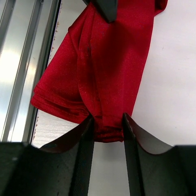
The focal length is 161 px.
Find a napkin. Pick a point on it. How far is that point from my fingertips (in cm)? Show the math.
Where the fingertips would meet: at (108, 117), depth ≈ 14.9 cm
Napkin: at (101, 69), depth ≈ 13.7 cm
Forward = object depth - fingertip depth = 13.7 - 14.9 = -1.2 cm
Right of the fingertips ≈ -0.5 cm
Down from the fingertips ≈ -4.2 cm
Total distance = √(forward² + right² + down²) = √((-1.2)² + (-0.5)² + (-4.2)²) = 4.4 cm
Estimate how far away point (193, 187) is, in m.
0.029
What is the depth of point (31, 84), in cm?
16.3
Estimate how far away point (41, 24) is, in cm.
18.1
